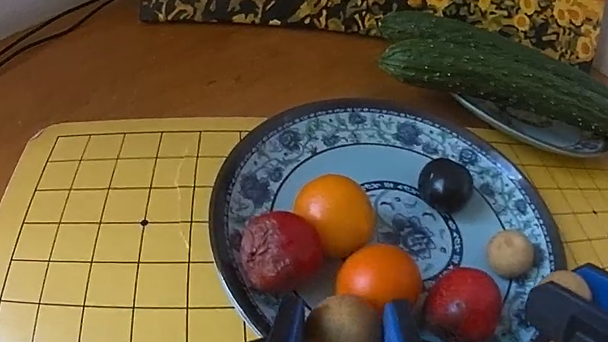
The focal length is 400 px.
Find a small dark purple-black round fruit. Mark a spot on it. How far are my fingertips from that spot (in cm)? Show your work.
Where the fingertips would meet: at (338, 309), depth: about 13.1 cm
Small dark purple-black round fruit: at (445, 185), depth: about 19.3 cm
Forward = object depth - fingertip depth = 19.3 - 13.1 = 6.2 cm
Right of the fingertips: about 5.3 cm
Down from the fingertips: about -4.5 cm
Total distance = sqrt(forward^2 + right^2 + down^2) = sqrt(6.2^2 + 5.3^2 + (-4.5)^2) = 9.3 cm
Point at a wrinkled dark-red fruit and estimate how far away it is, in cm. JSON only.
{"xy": [280, 250], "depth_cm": 13.9}
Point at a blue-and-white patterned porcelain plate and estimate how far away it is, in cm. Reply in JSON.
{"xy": [292, 142], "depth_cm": 21.2}
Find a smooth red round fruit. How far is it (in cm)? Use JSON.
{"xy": [463, 305], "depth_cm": 14.0}
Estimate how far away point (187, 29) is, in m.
0.315
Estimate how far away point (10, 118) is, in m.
0.208
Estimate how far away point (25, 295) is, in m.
0.135
